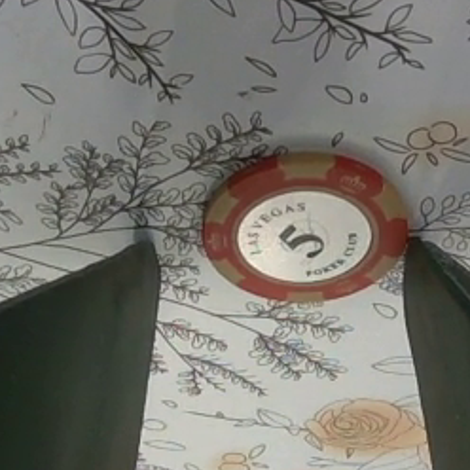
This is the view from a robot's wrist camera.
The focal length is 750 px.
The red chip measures 3.9 cm across.
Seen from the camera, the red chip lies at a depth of 14.3 cm.
